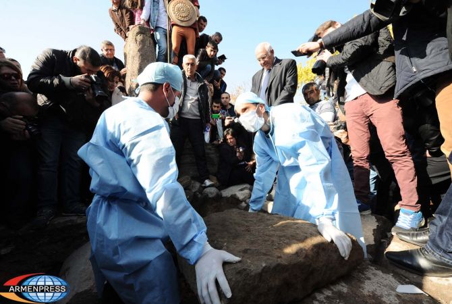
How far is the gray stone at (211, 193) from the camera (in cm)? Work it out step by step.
Edge pixels: (202, 193), (220, 191)
Physical size ≈ 30.0 cm
Apparent size = √((220 − 202)² + (193 − 191)²) = 18 px
Focal length ≈ 250 px
Distance from the camera = focal length × physical size ÷ apparent size = 250 × 30.0 ÷ 18 = 416.7 cm
